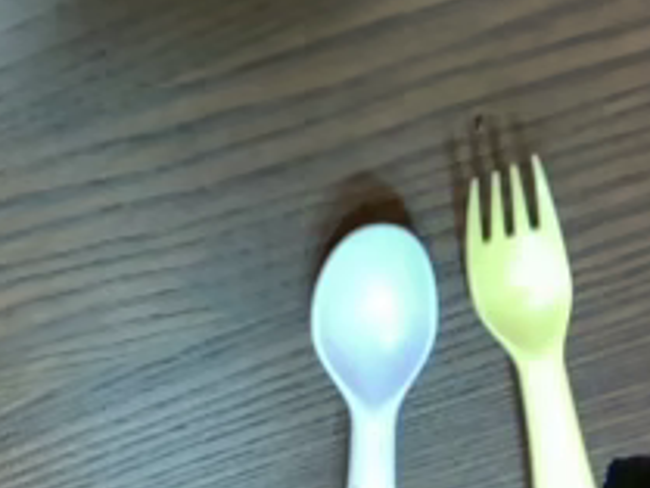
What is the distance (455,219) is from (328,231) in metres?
0.033

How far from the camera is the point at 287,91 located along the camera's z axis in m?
0.256

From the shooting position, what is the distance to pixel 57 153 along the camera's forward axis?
25.4 centimetres

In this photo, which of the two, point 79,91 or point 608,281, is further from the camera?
point 608,281

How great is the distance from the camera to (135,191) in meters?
0.262

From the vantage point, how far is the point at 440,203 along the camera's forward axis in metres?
0.275

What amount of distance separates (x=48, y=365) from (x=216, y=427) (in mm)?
51

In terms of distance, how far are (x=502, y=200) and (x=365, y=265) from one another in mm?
39

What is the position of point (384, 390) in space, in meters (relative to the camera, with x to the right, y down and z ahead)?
(0.014, 0.038, 0.284)

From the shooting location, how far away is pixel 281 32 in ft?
0.817

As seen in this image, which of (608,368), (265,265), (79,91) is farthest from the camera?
(608,368)

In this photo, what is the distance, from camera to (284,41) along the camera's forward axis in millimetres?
250

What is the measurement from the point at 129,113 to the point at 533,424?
13.9cm

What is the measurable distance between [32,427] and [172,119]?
0.103 meters

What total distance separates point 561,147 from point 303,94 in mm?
67

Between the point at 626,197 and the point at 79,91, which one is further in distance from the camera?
the point at 626,197

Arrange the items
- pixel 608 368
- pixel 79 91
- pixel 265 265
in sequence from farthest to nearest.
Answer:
pixel 608 368 → pixel 265 265 → pixel 79 91

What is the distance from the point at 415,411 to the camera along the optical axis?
301mm

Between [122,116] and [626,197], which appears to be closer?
[122,116]

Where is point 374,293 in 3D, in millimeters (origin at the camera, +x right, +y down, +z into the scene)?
(11, 12, 272)

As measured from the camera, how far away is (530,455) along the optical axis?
0.311 metres

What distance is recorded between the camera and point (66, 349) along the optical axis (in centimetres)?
27.9

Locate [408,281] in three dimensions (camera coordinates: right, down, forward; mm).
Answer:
(20, 9, 271)
